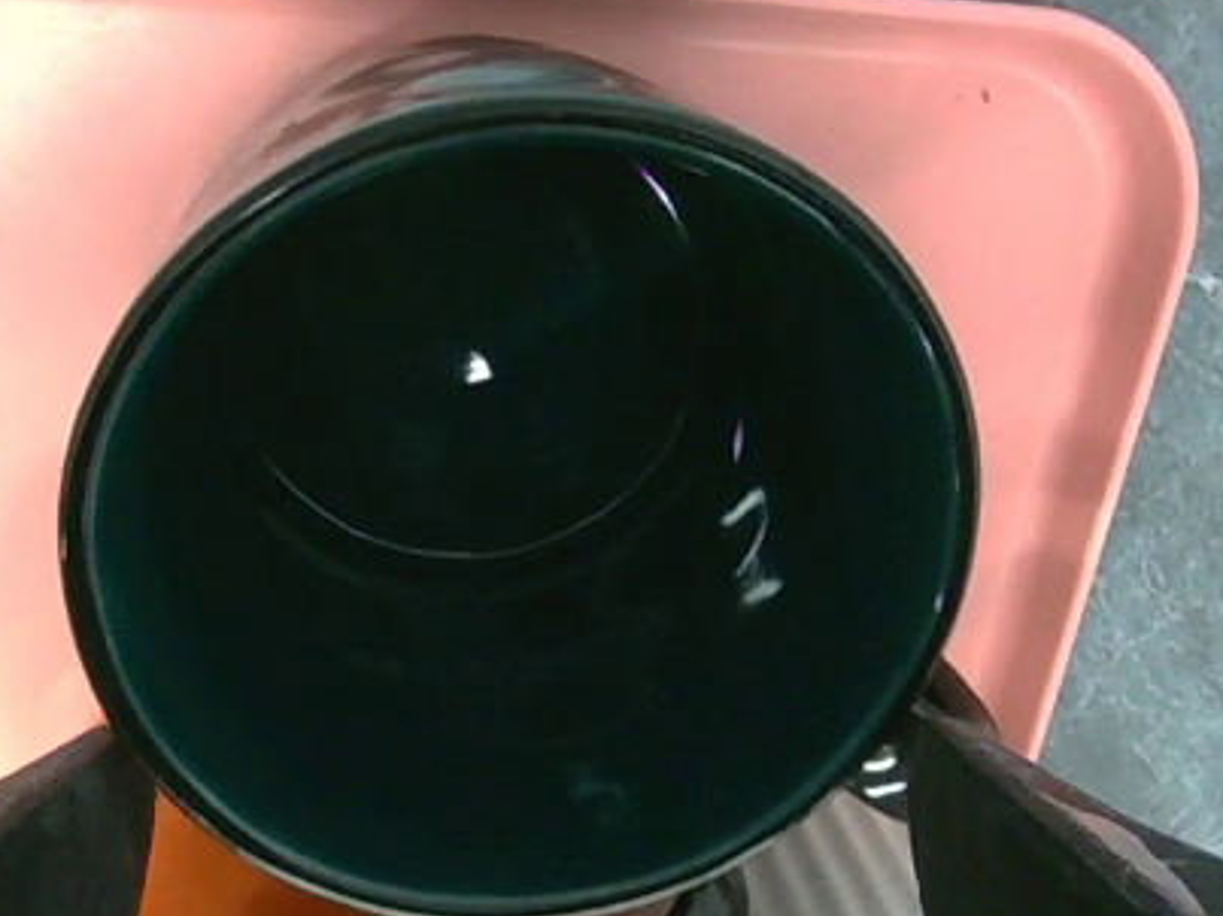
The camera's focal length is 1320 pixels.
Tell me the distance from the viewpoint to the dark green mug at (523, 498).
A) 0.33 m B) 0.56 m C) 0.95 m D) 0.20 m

D) 0.20 m

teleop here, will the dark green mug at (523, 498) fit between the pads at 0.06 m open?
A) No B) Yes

A) No

